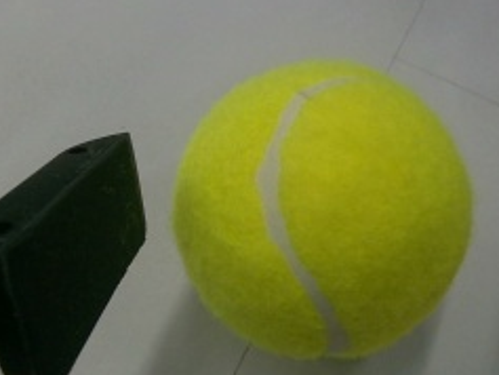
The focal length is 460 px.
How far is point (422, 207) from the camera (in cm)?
8.1
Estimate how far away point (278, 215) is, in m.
0.075
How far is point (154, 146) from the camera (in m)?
0.144
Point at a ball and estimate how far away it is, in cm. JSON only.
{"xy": [325, 207], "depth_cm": 7.5}
